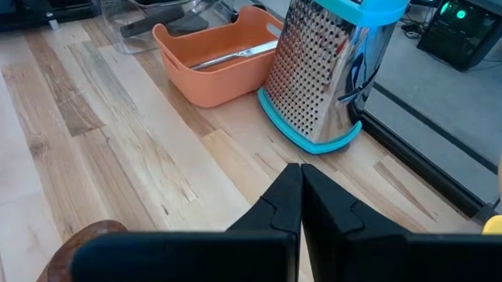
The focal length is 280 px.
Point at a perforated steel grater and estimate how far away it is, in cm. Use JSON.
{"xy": [346, 9], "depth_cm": 27.2}
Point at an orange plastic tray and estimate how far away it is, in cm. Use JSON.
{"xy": [213, 85], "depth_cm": 38.6}
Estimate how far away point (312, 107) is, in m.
0.358
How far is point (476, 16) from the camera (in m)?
2.244
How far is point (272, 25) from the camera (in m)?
0.502
